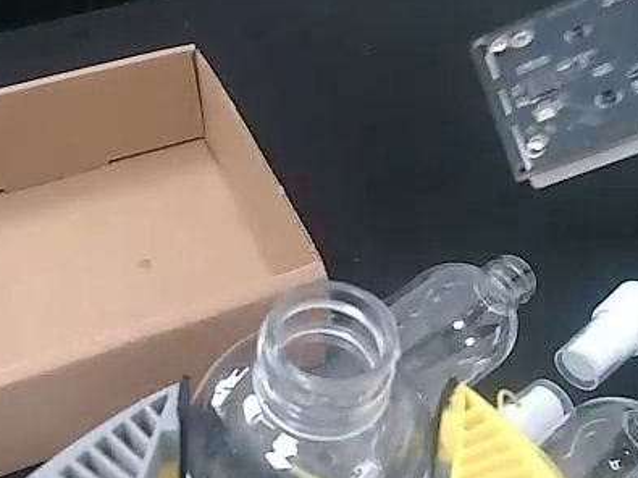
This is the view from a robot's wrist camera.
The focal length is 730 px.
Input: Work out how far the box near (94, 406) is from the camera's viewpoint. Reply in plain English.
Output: From where the picture was taken, the box near (94, 406) is about 23.7 cm away.
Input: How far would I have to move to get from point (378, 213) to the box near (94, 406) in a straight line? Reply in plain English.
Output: The actual distance between point (378, 213) and the box near (94, 406) is close to 15.9 cm.
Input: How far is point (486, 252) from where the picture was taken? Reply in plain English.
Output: Relative to the camera, point (486, 252) sits at a depth of 32.0 cm.
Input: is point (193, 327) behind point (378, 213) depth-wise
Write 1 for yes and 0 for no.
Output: 0
